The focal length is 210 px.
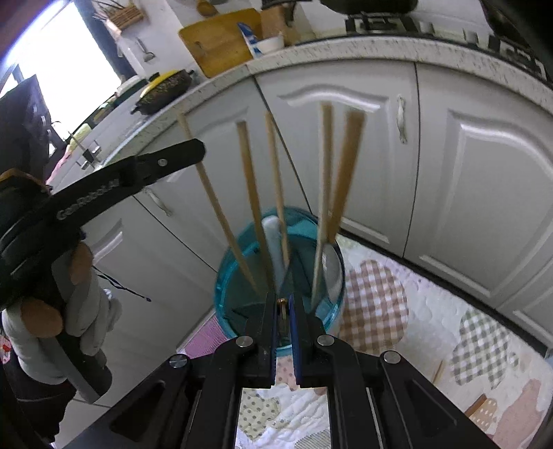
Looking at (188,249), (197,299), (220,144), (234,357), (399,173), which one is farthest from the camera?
(197,299)

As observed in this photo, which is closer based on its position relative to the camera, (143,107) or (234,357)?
(234,357)

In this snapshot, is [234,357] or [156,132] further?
[156,132]

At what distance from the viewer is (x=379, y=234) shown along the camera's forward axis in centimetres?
71.0

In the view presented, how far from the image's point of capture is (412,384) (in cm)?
4.8

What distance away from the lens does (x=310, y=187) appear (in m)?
0.799

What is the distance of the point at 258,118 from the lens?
57.0 cm

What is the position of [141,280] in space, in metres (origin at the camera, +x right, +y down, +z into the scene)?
(-0.397, 0.103, 0.519)

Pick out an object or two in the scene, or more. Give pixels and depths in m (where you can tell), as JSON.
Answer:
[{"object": "blue glass cup", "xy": [226, 297]}, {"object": "thin brown stick", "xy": [282, 309], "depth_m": 0.111}, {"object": "patterned cloth", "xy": [397, 311], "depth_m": 0.226}]

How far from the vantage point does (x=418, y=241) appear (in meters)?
0.573

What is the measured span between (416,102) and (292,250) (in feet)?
1.211

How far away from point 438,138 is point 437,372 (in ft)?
1.320

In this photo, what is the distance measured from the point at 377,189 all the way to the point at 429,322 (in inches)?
17.44

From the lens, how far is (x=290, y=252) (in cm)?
20.8

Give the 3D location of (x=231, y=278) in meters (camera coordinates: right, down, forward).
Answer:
(-0.047, 0.033, 0.206)

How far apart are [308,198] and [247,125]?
417 millimetres

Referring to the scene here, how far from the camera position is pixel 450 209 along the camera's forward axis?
15.42 inches

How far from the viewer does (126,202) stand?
0.417 metres
